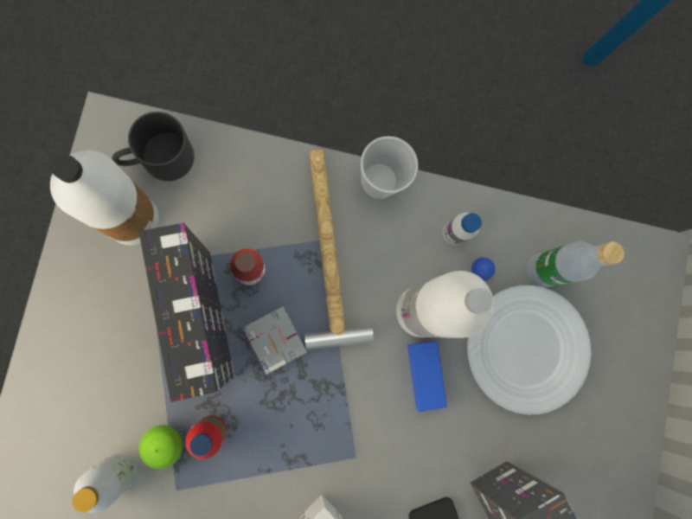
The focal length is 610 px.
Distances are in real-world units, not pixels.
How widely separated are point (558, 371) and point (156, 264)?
689 mm

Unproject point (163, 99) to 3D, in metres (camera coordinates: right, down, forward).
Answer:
(-0.555, -0.487, 1.851)

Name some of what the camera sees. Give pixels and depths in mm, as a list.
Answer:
- plate (531,351): 1040 mm
- bottle (446,306): 771 mm

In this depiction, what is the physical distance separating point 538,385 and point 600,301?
187 millimetres

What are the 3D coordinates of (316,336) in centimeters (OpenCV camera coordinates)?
(-4.8, 12.3, 98.4)

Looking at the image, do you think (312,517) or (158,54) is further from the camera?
(158,54)

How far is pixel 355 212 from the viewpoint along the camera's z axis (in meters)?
1.043

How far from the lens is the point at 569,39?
79.32 inches

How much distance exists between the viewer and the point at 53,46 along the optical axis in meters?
1.837

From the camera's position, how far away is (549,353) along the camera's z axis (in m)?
1.043

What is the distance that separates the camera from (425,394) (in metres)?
0.991

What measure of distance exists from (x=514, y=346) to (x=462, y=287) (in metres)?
0.329

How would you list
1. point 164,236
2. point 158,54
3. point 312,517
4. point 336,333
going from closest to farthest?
point 164,236 < point 312,517 < point 336,333 < point 158,54

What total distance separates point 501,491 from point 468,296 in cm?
36.4

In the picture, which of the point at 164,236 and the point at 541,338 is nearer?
the point at 164,236

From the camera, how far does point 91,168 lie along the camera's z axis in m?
0.733

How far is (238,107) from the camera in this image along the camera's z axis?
1.872 m

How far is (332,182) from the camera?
1046 millimetres
